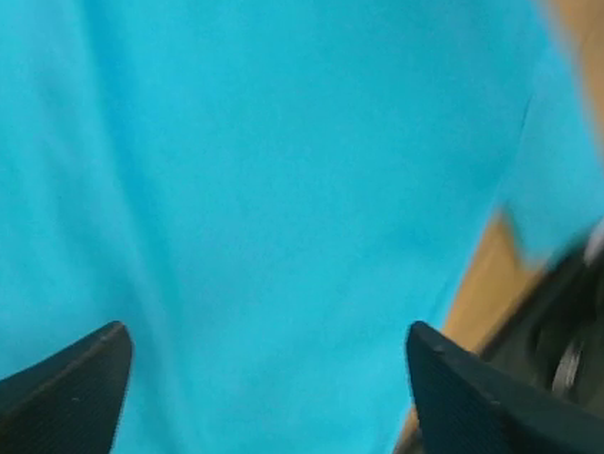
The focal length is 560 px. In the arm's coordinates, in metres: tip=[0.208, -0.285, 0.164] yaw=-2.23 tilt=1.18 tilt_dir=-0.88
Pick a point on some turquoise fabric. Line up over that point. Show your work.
Turquoise fabric: at (242, 138)
Where the gripper would land: (139, 370)
Offset right in the picture: about 0.050 m
Offset up in the picture: about 0.133 m
Picture right, in the arm's axes = (cos(yaw), sin(yaw)) = (cos(-2.23), sin(-2.23)) = (-0.612, -0.790)
Picture up, in the arm's axes = (-sin(yaw), cos(yaw)) = (0.790, -0.612)
Move = offset right * picture right + offset up * picture up = 0.050 * (-0.612, -0.790) + 0.133 * (0.790, -0.612) = (0.074, -0.121) m
Goal = tip + move = (0.208, -0.285) + (0.074, -0.121) = (0.282, -0.406) m
Distance to move = sqrt(0.074^2 + (-0.121)^2) = 0.142 m
Lined up before the move (within 0.02 m)? 0.142 >= 0.02, so no
